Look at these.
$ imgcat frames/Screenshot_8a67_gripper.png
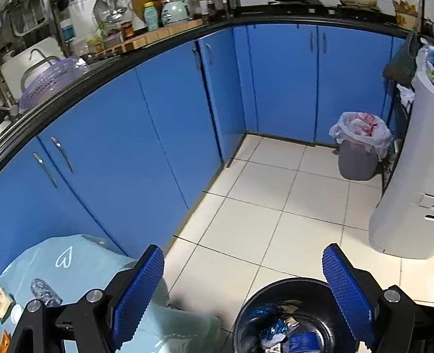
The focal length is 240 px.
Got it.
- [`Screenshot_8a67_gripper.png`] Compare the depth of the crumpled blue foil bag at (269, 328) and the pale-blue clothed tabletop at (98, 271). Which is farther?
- The crumpled blue foil bag is more distant.
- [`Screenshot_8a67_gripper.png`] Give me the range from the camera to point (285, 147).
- Estimated at 140.3 centimeters.
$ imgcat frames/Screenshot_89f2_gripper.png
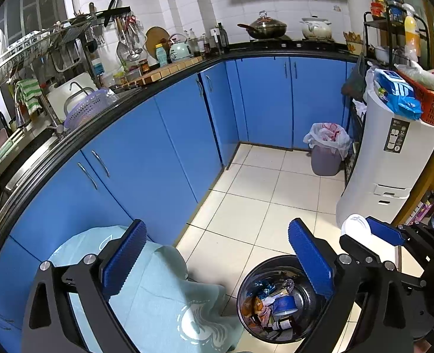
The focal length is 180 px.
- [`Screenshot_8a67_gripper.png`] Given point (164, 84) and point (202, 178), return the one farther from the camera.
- The farther one is point (202, 178).
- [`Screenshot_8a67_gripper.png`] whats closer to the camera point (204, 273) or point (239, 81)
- It looks like point (204, 273) is nearer.
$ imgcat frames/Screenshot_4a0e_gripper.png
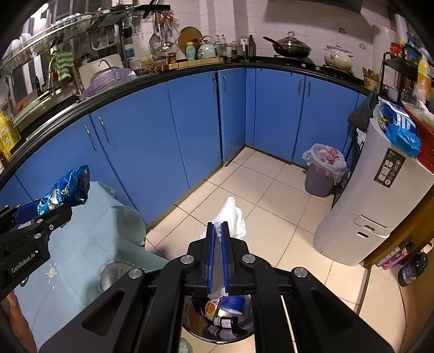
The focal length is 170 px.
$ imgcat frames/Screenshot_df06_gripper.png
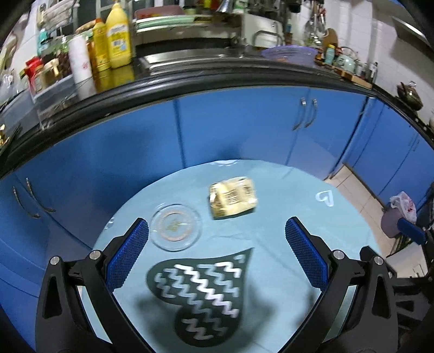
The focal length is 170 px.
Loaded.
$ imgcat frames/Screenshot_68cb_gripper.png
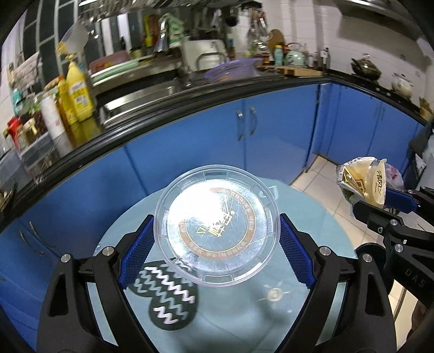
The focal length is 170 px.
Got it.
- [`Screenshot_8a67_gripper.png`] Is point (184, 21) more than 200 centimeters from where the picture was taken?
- No.
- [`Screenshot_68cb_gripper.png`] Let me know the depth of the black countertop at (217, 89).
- Maybe 43.7 centimeters.
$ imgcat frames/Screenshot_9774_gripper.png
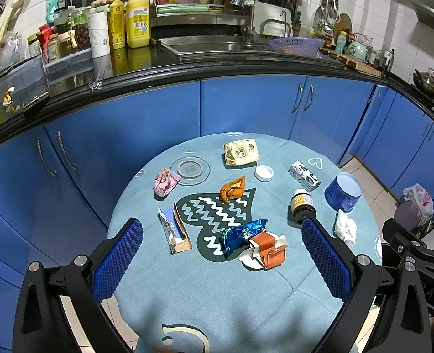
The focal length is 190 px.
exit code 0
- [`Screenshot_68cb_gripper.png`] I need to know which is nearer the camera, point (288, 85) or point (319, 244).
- Point (319, 244) is nearer.
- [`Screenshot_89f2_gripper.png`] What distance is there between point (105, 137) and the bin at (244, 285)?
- Estimated: 59.2 centimeters.
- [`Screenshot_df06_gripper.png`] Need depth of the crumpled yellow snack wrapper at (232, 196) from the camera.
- Roughly 26.7 centimeters from the viewpoint.
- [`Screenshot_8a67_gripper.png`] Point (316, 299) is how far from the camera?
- It's about 41.4 centimeters away.
